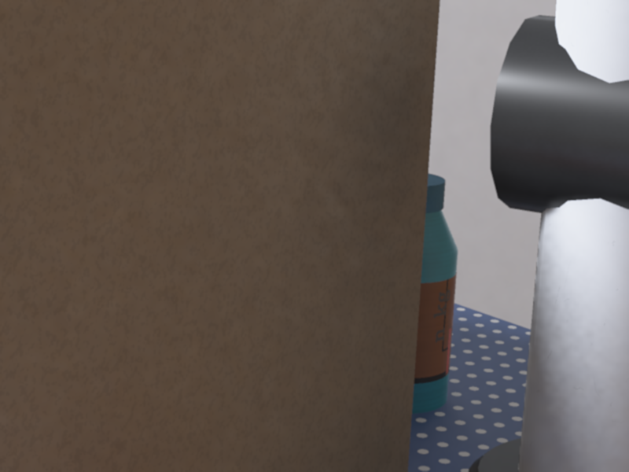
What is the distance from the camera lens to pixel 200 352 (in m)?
0.47

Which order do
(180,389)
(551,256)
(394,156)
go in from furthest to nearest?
(394,156) → (551,256) → (180,389)

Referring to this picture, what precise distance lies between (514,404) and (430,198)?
0.373ft

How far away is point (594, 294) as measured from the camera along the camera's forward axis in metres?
0.51

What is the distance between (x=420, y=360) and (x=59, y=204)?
0.32 m

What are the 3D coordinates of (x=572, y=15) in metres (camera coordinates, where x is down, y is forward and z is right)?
(-0.073, 0.489, 0.086)

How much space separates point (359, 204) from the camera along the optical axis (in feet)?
1.79

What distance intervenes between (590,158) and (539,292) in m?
0.06

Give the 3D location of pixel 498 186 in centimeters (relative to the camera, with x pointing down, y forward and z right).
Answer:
(-1.7, 51.4, 6.4)

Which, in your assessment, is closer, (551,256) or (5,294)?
(5,294)

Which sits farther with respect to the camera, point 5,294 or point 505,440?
point 505,440

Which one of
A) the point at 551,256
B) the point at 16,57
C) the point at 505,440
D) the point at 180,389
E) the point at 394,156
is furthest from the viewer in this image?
the point at 505,440

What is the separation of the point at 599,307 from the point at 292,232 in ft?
0.36

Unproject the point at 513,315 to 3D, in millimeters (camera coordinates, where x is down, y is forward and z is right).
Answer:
(178, 3320, 449)

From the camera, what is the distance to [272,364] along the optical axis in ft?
1.68

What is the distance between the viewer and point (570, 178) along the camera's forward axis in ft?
1.62

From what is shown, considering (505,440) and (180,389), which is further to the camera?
(505,440)

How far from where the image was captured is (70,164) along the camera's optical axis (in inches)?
15.75

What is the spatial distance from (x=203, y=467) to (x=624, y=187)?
16.7 centimetres

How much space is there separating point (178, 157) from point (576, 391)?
0.17 metres

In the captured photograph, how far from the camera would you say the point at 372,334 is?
1.877 ft

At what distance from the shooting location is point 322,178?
518 mm

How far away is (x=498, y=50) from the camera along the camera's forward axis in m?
3.18
